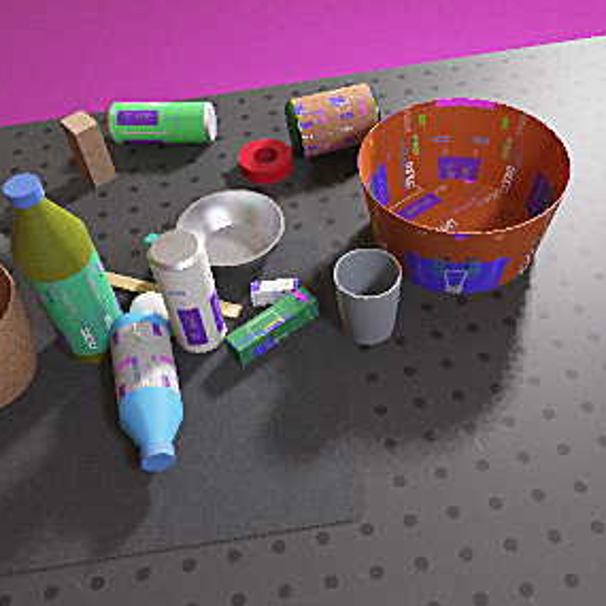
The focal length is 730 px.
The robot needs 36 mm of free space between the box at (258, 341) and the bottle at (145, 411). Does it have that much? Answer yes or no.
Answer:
Yes
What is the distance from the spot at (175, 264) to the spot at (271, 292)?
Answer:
About 148 mm
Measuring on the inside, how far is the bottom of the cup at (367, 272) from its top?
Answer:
About 79 mm
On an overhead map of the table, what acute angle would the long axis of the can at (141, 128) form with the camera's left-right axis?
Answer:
About 5°
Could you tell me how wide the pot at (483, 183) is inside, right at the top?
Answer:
About 222 mm
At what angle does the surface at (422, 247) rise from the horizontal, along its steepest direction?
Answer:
About 81°
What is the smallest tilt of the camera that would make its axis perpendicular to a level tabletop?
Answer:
About 41°
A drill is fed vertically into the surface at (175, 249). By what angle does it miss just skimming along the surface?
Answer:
About 90°
